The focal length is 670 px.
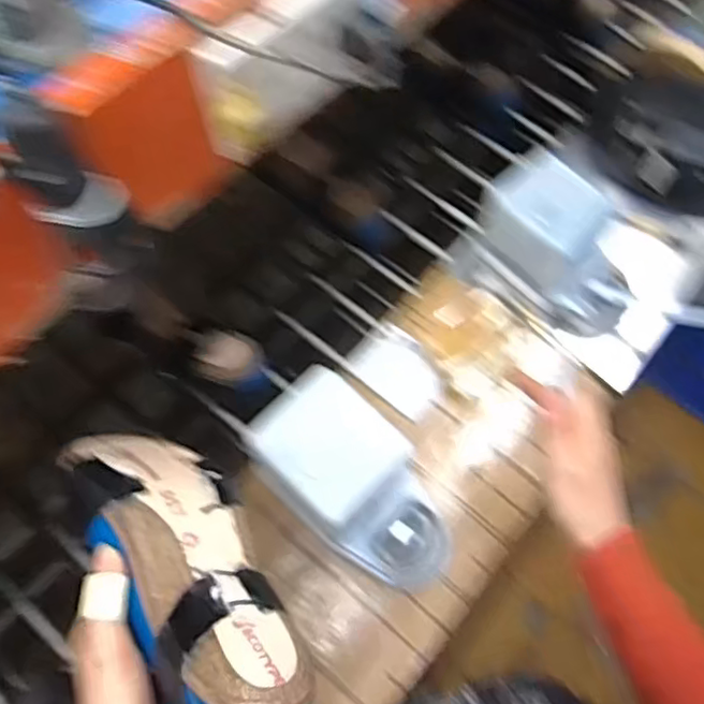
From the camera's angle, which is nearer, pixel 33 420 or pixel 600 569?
pixel 600 569

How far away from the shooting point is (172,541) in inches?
16.07

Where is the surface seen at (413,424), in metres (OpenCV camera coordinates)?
(0.067, 0.075, 0.708)

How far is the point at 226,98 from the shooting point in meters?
0.314

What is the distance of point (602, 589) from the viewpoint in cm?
45.9

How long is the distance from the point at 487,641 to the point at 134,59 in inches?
51.66

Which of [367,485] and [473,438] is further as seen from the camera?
[473,438]

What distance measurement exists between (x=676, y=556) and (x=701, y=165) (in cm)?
103.6

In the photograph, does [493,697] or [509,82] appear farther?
[509,82]

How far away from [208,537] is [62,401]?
76.7 centimetres

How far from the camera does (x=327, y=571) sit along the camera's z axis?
2.111 ft

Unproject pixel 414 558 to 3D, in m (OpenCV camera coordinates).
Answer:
(0.060, 0.189, 0.624)

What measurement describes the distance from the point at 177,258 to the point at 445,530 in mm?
833

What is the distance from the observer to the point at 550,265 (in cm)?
70.9

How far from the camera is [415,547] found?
2.053 feet

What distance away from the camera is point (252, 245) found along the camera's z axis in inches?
52.14

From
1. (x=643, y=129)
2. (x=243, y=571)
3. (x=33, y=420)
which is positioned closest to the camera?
(x=243, y=571)

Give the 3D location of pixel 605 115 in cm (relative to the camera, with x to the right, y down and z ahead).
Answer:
(33.4, -31.1, 84.9)

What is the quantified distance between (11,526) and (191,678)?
78.7 centimetres

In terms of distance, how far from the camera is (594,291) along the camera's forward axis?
725mm

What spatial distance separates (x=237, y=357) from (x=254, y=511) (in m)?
0.163

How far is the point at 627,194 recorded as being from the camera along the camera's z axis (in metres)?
0.838

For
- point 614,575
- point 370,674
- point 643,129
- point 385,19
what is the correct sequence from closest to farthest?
point 385,19
point 614,575
point 370,674
point 643,129
